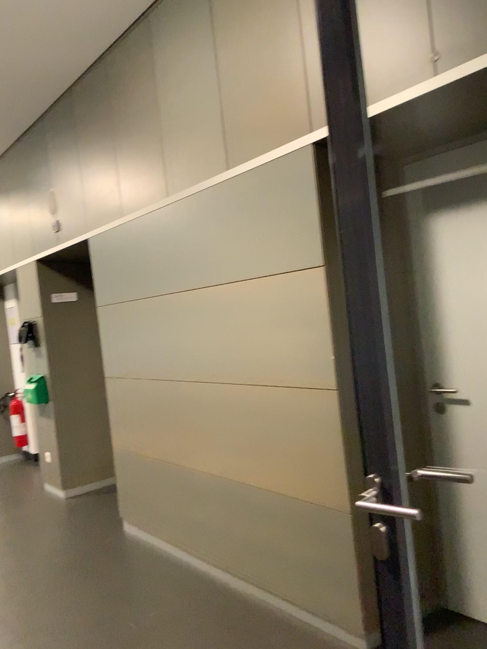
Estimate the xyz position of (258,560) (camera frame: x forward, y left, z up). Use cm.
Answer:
(264, -7, -116)

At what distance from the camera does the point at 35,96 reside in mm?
3842

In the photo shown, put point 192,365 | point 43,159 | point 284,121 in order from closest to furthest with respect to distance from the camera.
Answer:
point 284,121
point 192,365
point 43,159

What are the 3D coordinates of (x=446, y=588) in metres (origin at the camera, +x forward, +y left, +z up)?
(2.42, -0.90, -1.19)

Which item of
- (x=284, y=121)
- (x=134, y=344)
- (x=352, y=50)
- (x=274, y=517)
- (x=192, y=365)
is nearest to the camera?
(x=352, y=50)

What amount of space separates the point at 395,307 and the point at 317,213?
571 millimetres

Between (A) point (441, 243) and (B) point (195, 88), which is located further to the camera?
(B) point (195, 88)

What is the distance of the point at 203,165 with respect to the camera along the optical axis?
2684 mm

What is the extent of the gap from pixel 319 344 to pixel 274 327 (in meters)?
0.27

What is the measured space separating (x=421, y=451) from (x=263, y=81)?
1.68 meters

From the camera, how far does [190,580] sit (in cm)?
295

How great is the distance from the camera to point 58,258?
4.72 meters

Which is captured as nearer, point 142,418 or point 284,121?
point 284,121

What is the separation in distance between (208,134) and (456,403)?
5.50ft

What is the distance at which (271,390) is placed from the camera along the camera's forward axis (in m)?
2.45

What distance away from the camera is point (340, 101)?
1.08 meters

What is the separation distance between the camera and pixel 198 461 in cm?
297

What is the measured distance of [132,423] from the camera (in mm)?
3529

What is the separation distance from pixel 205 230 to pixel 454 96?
4.35ft

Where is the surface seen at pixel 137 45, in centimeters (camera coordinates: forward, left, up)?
(306, 61, 157)

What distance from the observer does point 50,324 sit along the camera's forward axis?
15.5 feet

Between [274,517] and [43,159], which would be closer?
[274,517]

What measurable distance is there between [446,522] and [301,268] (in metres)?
1.28
